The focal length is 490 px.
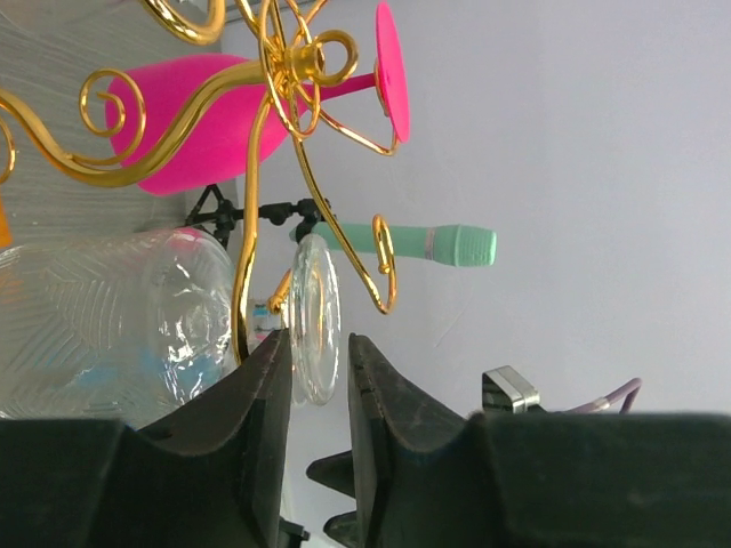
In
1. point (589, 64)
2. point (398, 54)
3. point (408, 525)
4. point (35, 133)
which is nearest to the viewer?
point (408, 525)

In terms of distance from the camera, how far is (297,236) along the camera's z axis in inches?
22.94

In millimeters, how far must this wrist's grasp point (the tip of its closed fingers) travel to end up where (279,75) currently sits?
101

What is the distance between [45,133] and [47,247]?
0.257 meters

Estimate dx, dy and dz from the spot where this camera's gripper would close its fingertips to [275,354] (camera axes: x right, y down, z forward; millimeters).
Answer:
(-5, 0, -35)

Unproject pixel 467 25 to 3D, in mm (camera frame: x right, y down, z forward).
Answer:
(152, -375, 756)

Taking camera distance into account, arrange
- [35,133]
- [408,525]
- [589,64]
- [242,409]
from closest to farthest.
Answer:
[408,525], [242,409], [35,133], [589,64]

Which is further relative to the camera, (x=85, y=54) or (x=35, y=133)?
(x=85, y=54)

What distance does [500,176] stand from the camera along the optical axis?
774 mm

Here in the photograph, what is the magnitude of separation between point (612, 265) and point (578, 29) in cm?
34.5

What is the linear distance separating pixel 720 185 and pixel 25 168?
33.47 inches

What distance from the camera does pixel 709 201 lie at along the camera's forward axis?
0.724m

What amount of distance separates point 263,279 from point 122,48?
420 mm

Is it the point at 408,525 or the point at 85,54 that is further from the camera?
the point at 85,54

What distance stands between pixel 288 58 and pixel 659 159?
0.706m

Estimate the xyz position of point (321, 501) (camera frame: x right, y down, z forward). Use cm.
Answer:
(-8.2, 41.6, 89.3)

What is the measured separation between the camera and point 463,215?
79.1cm

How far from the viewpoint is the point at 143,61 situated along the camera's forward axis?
0.599 metres

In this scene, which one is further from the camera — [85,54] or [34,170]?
[85,54]

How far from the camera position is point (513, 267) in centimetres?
78.6

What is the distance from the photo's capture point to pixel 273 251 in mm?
850

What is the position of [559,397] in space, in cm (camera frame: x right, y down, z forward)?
(30.1, 19.4, 79.6)

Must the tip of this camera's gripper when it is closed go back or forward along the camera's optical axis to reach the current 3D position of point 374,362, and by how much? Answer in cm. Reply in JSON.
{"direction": "back", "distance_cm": 3.9}

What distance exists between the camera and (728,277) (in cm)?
73.1

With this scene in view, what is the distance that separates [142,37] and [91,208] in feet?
0.831

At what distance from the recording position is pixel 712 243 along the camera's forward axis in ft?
2.395

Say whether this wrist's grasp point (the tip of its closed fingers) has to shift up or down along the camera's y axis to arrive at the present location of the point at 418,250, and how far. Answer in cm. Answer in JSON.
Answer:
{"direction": "up", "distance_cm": 4.4}
